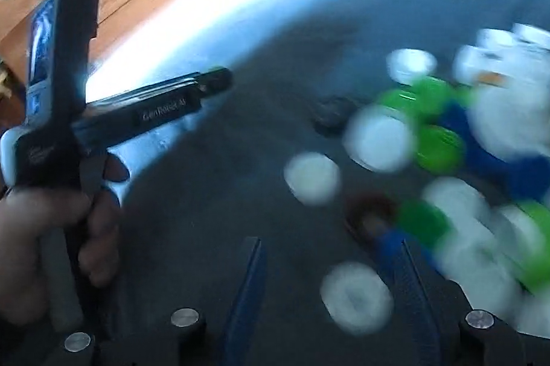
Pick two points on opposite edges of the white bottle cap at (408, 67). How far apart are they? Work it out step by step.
Actual span ≈ 3.8 cm
Opposite edges: (387, 67), (436, 67)
Span in the image = 436 − 387 = 49 px
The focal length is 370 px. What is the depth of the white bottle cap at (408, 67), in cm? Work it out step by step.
Depth = focal length × actual span / span in the image = 370 × 3.8 / 49 = 28.7 cm
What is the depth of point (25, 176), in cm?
15.0
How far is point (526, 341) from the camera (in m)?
0.067
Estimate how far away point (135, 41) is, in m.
0.462
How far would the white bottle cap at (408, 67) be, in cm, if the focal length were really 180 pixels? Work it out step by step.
Depth = focal length × actual span / span in the image = 180 × 3.8 / 49 = 14.0 cm
